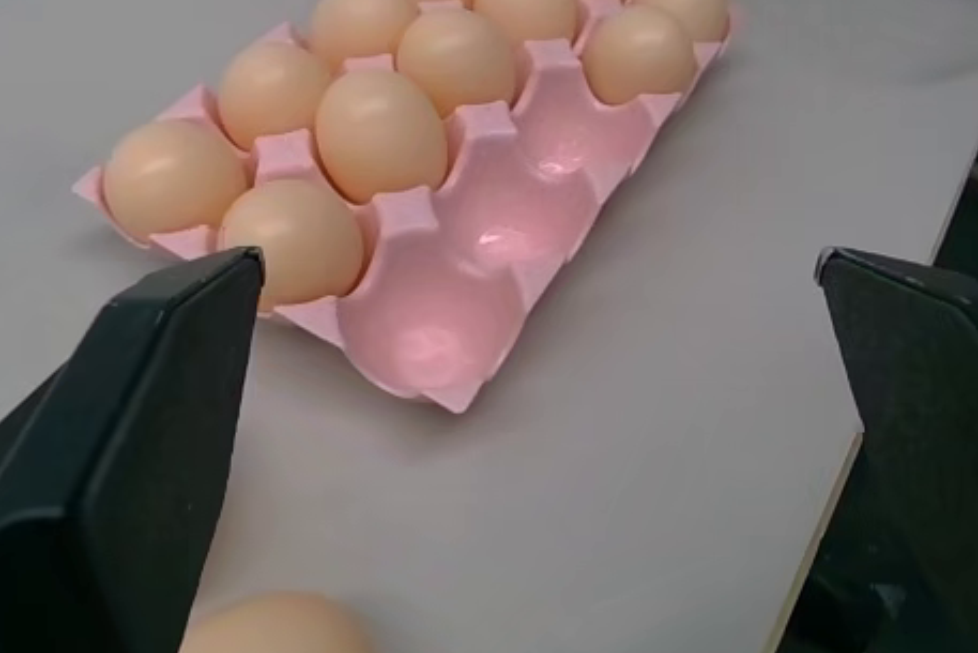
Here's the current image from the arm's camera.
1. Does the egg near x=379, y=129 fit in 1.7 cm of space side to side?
no
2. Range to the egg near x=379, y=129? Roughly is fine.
The camera is 25 cm from the egg near x=379, y=129.
